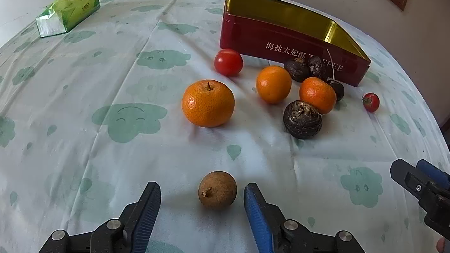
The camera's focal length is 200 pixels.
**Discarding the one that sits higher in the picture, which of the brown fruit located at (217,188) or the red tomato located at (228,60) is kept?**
the brown fruit

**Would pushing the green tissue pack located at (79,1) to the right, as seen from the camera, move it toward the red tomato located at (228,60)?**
yes

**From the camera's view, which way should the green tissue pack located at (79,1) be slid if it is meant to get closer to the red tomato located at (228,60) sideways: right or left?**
right

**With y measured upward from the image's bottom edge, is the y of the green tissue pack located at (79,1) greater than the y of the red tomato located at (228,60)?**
yes

